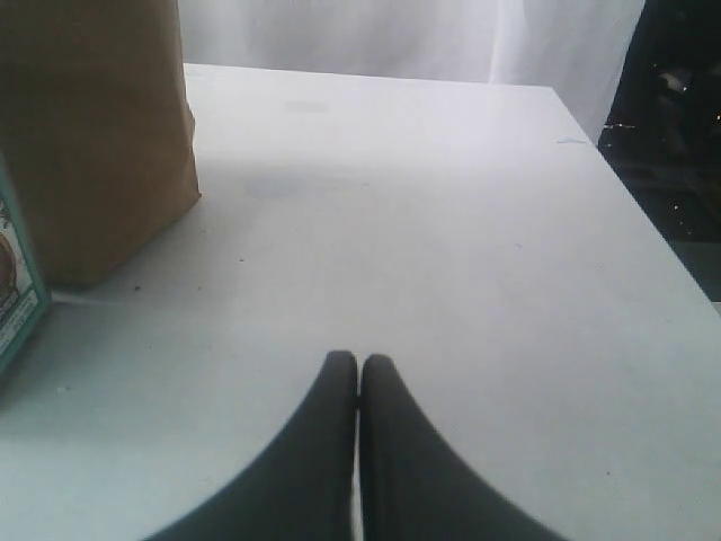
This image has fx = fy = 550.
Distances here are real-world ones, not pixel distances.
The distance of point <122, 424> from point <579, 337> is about 26.4 cm.
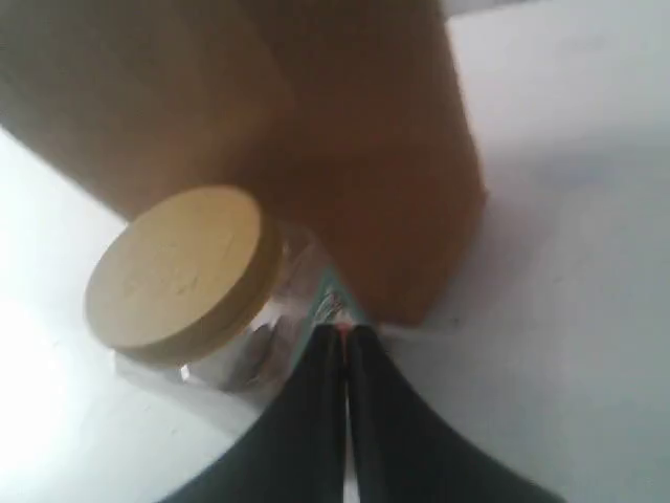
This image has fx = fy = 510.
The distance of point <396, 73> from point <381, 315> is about 17.1 cm.
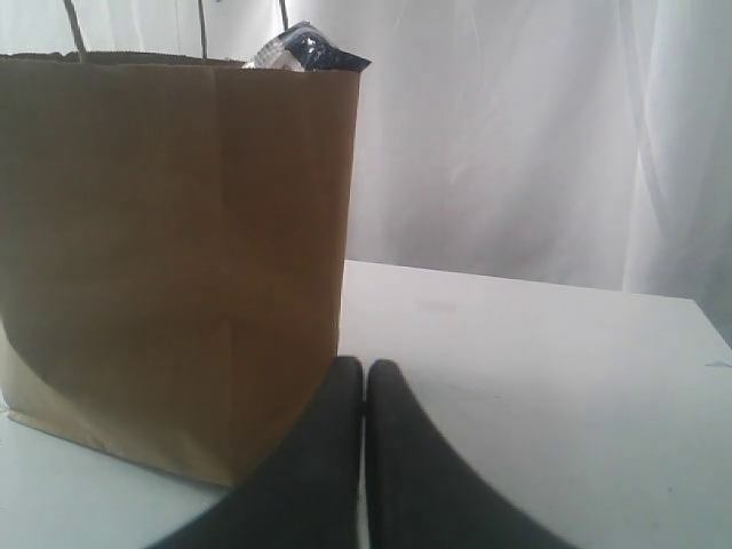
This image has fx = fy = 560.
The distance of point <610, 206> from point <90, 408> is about 66.2 cm.
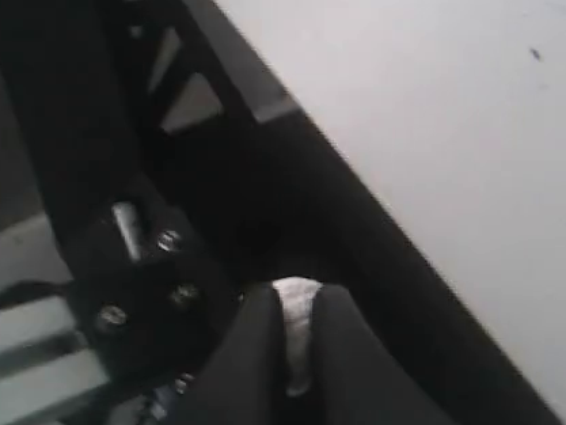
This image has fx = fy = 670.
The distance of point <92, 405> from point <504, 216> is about 16.5 cm.
